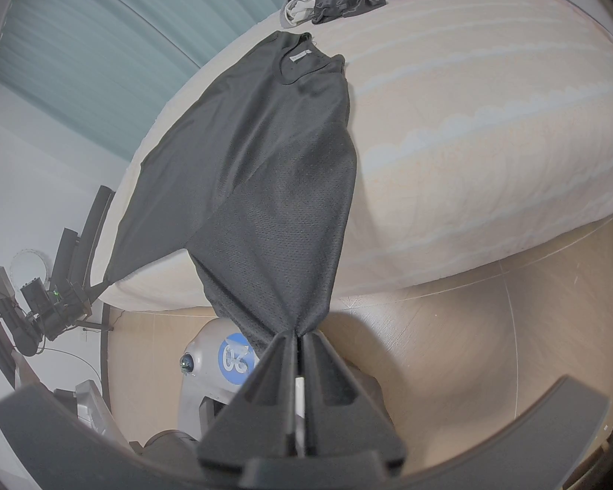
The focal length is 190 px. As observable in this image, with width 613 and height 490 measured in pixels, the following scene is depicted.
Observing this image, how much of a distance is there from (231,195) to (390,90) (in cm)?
16.8

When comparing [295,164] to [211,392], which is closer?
[295,164]

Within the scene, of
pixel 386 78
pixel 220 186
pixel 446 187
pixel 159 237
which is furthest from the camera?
pixel 159 237

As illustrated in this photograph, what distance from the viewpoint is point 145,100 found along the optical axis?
3.750ft

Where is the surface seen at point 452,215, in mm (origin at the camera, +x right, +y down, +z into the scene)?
(104, -19, 118)

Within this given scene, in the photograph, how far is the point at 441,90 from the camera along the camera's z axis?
0.101 m

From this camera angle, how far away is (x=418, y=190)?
0.359 ft

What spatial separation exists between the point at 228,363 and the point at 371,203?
36.7 cm

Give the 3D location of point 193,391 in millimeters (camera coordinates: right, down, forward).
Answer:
(-265, 361, 356)

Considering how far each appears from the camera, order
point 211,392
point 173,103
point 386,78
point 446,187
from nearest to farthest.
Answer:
point 446,187
point 386,78
point 211,392
point 173,103

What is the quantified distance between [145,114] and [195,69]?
759 mm

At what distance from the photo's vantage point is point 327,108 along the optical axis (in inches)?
5.50

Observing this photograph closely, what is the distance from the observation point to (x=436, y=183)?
0.105m

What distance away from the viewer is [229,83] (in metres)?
0.296

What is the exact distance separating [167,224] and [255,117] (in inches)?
7.48

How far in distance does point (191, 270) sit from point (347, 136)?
22.8cm

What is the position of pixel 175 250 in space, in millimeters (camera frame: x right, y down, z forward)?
(-163, 9, 209)

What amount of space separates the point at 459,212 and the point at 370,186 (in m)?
0.070

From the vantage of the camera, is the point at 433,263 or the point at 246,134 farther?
the point at 246,134

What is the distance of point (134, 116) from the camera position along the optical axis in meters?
1.252

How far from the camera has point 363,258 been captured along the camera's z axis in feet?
0.518

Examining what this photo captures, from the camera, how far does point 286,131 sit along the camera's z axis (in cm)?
15.9
